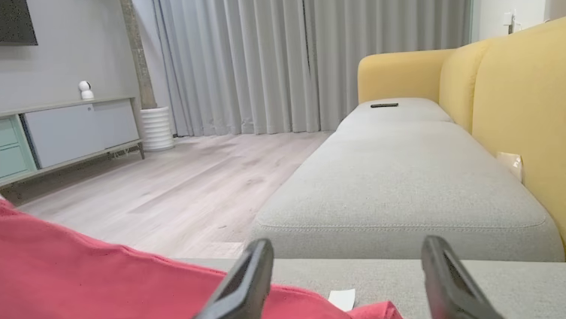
Along the viewing direction, how far away is point (490, 68)?
(A) 30.4 inches
(B) 47.7 inches
Answer:
B
Of the two, point (216, 54) and point (317, 203), which is closest to the camera?
(A) point (317, 203)
(B) point (216, 54)
Answer:
A
Estimate the true distance between point (152, 278) and point (300, 195).
(A) 20.6 inches
(B) 35.1 inches
Answer:
A
I'd like to know the distance between point (216, 54) and point (490, 68).
(A) 127.9 inches
(B) 60.2 inches
(C) 28.4 inches
Answer:
A
